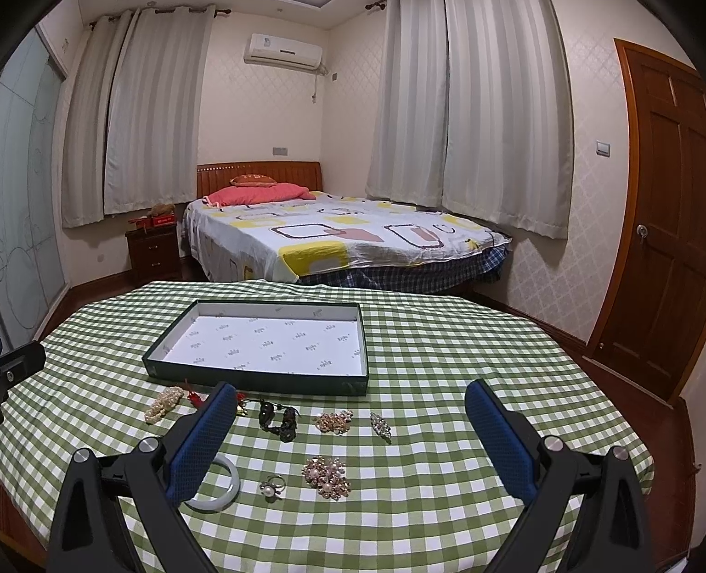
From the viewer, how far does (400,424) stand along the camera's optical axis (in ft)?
0.993

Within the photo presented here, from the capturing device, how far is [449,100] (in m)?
1.585

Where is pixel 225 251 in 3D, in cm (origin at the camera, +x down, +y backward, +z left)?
(-15.9, -111.9, 54.5)

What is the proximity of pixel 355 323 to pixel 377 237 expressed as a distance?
573 millimetres

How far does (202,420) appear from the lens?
0.257 feet

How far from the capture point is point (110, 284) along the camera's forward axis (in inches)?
72.48

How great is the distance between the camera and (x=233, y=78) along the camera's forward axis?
2061mm

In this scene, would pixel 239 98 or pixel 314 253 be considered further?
pixel 239 98

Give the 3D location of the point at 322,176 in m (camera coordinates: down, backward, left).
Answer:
(-1.245, -3.014, 0.336)

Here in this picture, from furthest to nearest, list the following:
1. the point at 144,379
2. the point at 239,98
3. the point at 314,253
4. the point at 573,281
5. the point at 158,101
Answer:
the point at 239,98, the point at 158,101, the point at 573,281, the point at 314,253, the point at 144,379

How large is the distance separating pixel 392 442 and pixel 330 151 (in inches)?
119.86

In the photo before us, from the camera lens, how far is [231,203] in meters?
2.021

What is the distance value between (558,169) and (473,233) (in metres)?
0.650

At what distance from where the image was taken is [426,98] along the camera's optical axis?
5.521ft

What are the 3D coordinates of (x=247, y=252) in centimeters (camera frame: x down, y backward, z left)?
(-11.8, -89.7, 35.1)

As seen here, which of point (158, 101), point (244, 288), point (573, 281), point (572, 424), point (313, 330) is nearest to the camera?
point (572, 424)

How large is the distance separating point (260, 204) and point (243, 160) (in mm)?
845

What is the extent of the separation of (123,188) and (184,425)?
263.7 cm

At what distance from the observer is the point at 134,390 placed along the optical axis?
0.298 metres

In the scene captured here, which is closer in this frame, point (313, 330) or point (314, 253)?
point (313, 330)

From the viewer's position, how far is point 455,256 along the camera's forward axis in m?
1.233

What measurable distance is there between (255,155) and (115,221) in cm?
152.4

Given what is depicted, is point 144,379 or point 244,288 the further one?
point 244,288
